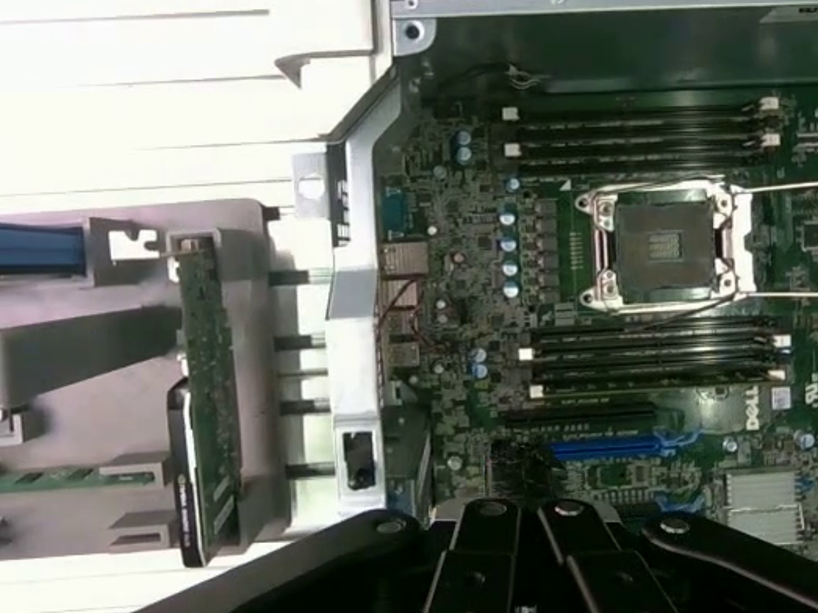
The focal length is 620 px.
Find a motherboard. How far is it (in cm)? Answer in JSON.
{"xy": [665, 285], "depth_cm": 36.0}
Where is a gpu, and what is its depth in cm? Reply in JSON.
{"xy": [207, 391], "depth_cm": 31.0}
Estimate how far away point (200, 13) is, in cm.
36.8
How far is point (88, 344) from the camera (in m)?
0.291
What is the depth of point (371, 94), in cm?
21.4
